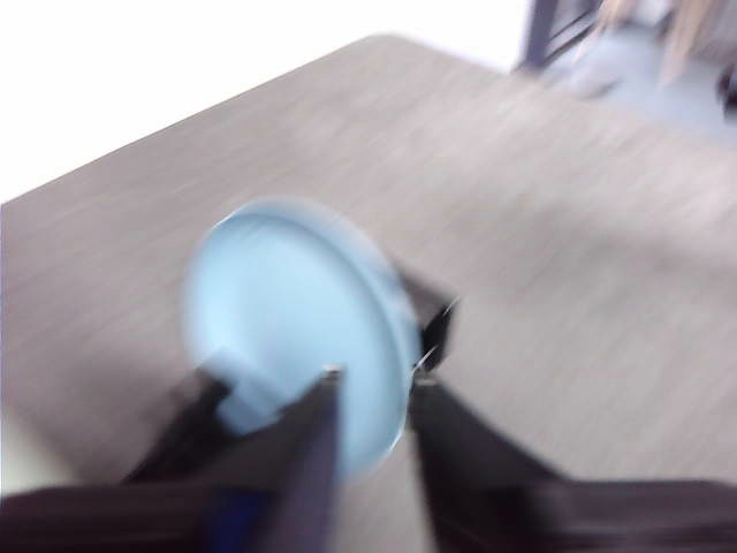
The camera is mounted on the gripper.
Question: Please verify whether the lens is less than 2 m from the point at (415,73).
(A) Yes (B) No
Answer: (A)

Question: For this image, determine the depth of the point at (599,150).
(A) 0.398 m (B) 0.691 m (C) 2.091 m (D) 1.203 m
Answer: (B)

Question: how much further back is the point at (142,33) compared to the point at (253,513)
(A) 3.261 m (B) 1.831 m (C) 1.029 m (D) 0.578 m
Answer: (D)

